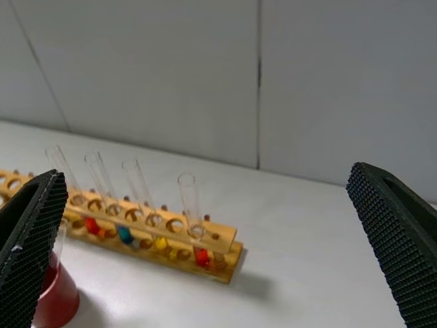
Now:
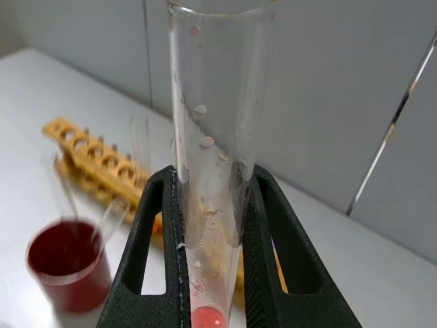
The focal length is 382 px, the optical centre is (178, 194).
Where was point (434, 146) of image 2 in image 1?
[294, 94]
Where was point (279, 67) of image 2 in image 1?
[159, 67]
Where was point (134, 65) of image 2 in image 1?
[40, 100]
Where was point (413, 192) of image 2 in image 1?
[296, 133]
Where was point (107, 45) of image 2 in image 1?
[9, 89]
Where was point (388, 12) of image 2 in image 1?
[219, 3]
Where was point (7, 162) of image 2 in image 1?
out of view
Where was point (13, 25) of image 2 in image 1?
out of view
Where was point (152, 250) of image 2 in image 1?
[105, 253]
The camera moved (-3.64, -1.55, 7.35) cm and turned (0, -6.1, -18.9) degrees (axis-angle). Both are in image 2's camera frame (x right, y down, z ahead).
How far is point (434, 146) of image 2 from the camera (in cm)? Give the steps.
Same point in image 1: (294, 94)
Lens distortion: small
Without the rotation = (294, 94) rotated by (0, 6.1, 18.9) degrees = (367, 141)
Disparity in x = 367 - 434 = -67 px
Pixels from centre = 367 - 178 = 189 px
Depth = (focal length * move right - pixels from centre * move ahead) / disparity = (382 * (-3.64) - 189 * 7.35) / (-67) = (-1390.48 - 1389.15) / (-67) = -2779.63 / (-67) = 41.5 cm
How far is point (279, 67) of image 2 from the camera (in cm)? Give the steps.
Same point in image 1: (159, 67)
Lens distortion: small
Without the rotation = (159, 67) rotated by (0, 6.1, 18.9) degrees = (241, 74)
Disparity in x = 241 - 279 = -38 px
Pixels from centre = 241 - 178 = 63 px
Depth = (focal length * move right - pixels from centre * move ahead) / disparity = (382 * (-3.64) - 63 * 7.35) / (-38) = (-1390.48 - 463.05) / (-38) = -1853.53 / (-38) = 48.8 cm
